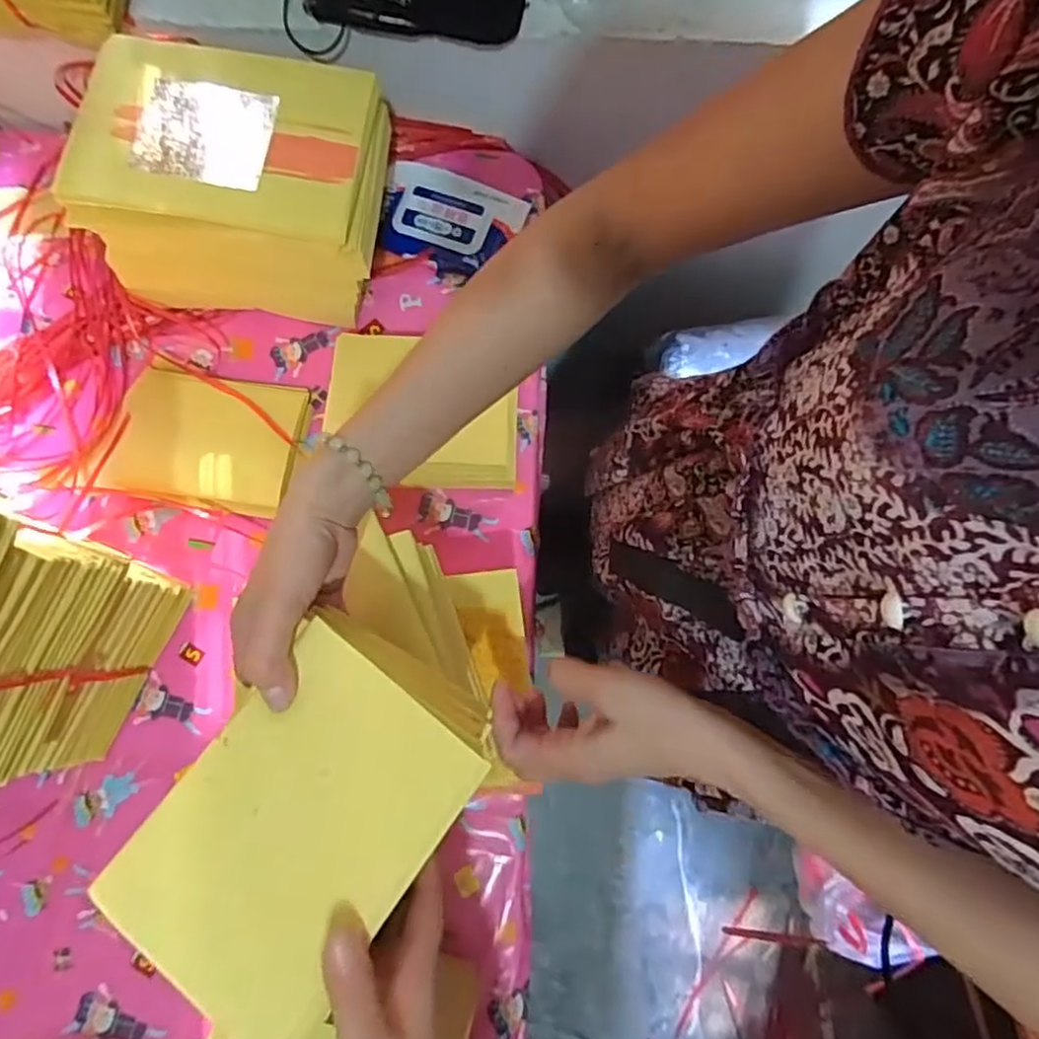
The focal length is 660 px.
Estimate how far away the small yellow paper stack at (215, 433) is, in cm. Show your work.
Edge pixels: (121, 429), (295, 459)
Real size ≈ 17.1 cm
Size in pixels = √((295 − 121)² + (459 − 429)²) = 177 px
Depth = focal length × real size / size in pixels = 660 × 17.1 / 177 = 63.8 cm
